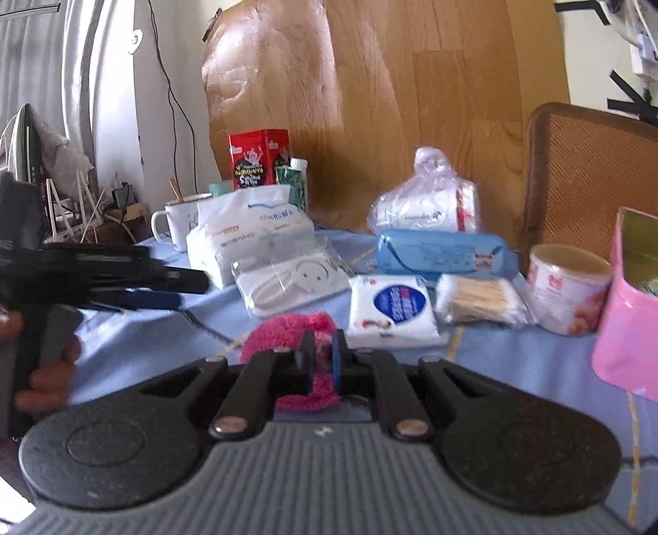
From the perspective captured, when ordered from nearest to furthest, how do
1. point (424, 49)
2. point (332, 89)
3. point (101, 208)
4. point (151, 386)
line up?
point (151, 386), point (424, 49), point (332, 89), point (101, 208)

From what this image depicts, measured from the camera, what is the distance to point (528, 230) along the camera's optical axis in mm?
385

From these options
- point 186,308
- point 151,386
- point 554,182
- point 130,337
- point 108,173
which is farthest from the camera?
point 108,173

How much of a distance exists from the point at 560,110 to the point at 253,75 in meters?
0.60

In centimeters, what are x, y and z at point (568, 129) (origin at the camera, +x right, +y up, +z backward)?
(36.1, 20.1, -31.0)

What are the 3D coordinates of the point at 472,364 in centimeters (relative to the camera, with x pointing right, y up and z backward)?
(10.4, -6.9, -18.7)

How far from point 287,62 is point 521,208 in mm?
516

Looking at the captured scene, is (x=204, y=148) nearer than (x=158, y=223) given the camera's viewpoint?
No

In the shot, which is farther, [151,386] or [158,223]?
[158,223]

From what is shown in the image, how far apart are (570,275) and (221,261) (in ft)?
1.10

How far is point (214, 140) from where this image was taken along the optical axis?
0.68 metres

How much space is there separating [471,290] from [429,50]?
0.41 m

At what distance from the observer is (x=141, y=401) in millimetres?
57

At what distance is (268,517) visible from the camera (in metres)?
0.03

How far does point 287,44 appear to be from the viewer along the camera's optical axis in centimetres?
50.5

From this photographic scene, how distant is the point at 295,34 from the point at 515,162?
478 millimetres

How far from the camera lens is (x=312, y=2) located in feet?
1.45

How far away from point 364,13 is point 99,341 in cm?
63.1

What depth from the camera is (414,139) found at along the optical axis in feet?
1.57

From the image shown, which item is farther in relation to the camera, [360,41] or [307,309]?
[360,41]

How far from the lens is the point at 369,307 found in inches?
9.87

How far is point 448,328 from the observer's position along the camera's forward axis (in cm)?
23.2

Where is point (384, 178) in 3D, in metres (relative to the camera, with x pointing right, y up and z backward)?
(0.112, 0.158, -0.536)
